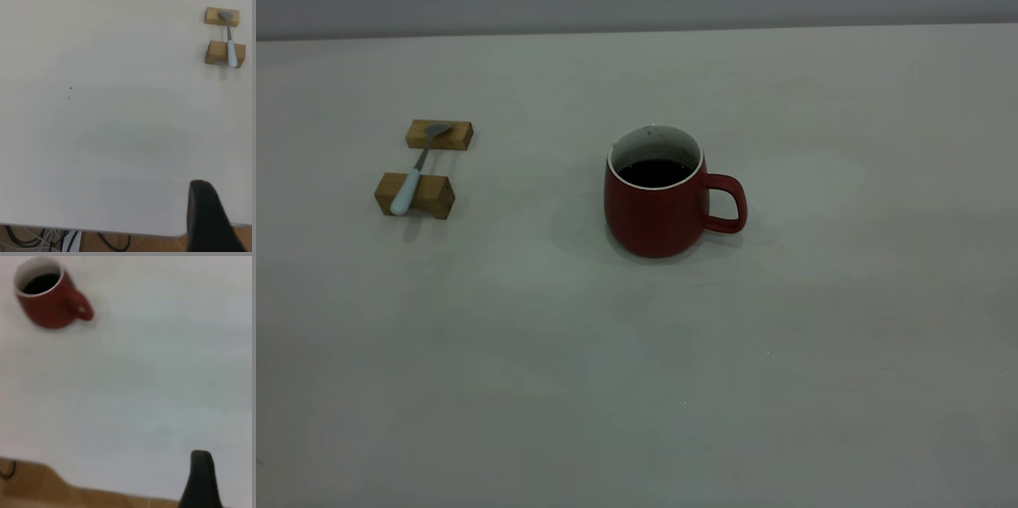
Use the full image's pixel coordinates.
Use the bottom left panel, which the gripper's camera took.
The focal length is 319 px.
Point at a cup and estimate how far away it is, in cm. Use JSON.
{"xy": [48, 300], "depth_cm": 49.5}
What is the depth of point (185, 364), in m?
0.532
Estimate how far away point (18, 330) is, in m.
0.566
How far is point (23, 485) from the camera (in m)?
1.089
